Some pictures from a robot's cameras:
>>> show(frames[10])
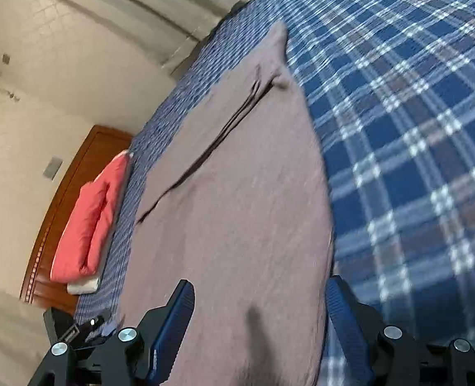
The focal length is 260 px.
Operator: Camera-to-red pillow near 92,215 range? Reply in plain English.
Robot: About 93 centimeters.
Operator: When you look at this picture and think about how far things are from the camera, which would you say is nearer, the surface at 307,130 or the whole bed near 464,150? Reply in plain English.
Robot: That's the whole bed near 464,150.
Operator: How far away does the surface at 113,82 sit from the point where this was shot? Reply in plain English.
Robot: Around 141 centimeters.
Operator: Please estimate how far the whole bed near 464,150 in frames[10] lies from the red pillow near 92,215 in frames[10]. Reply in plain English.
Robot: It comes to 111 centimeters.
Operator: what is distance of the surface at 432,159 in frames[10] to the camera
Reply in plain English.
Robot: Close to 9 centimeters.
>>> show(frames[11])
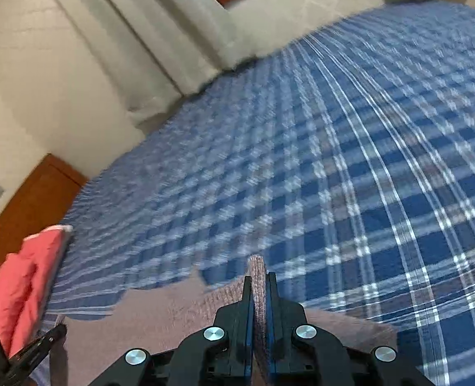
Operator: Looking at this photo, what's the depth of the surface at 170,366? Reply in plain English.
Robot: Around 6 centimeters.
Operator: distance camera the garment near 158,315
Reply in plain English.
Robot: Depth: 25 centimeters.
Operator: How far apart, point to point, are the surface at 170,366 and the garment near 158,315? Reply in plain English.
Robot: Looks like 22 centimeters.
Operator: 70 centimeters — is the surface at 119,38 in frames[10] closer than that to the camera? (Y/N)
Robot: N.
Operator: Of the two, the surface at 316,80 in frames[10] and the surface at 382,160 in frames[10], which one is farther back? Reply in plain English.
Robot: The surface at 316,80 in frames[10] is further away.
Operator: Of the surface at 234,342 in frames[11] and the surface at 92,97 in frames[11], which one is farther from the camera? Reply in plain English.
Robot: I'd go with the surface at 92,97 in frames[11].
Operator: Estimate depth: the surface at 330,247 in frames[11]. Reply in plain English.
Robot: Its depth is about 19 centimeters.
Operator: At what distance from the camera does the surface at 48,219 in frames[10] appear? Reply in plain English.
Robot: 119 centimeters, roughly.
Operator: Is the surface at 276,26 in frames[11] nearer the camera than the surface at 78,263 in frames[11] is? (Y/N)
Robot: N.
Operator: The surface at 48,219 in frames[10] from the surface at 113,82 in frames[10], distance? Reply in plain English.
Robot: Somewhere around 93 centimeters.
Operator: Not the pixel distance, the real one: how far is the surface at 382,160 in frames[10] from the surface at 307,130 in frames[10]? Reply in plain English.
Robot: Approximately 7 centimeters.
